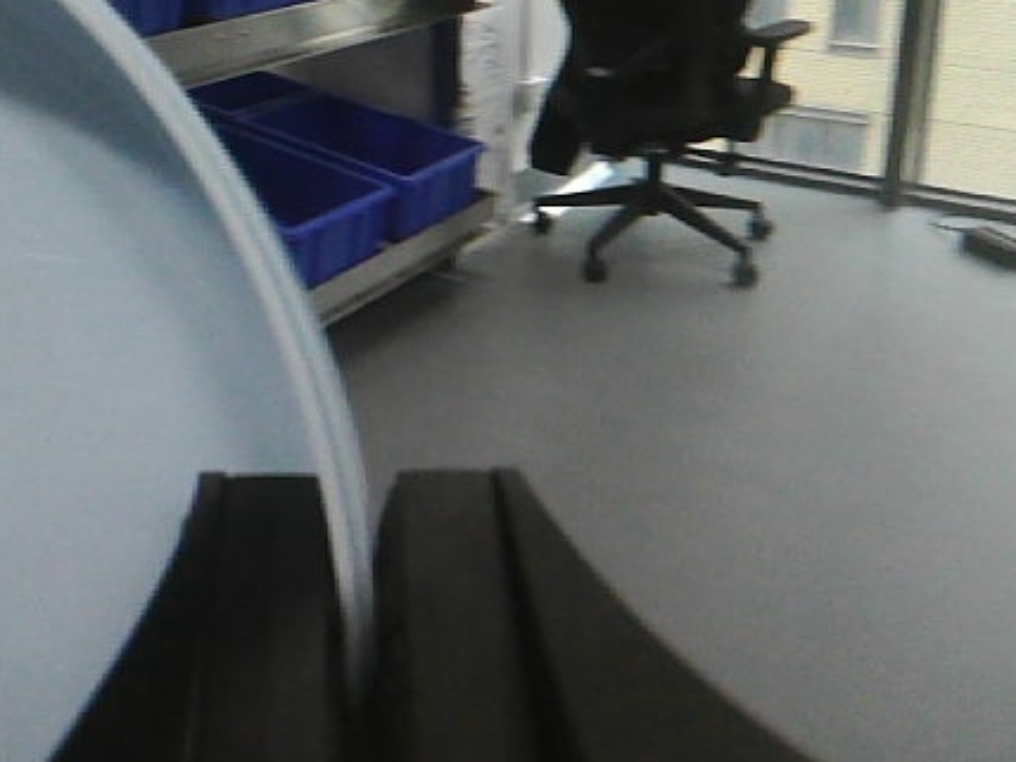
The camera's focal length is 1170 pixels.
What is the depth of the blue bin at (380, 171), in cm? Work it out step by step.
Real span ≈ 47.6 cm
Endpoints: (266, 134), (469, 201)
Apparent span = √((469 − 266)² + (201 − 134)²) = 214 px
Depth = focal length × real span / apparent span = 1170 × 47.6 / 214 = 260.2 cm
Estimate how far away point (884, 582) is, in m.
1.763
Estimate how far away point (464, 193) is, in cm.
262.9
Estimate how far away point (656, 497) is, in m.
1.975
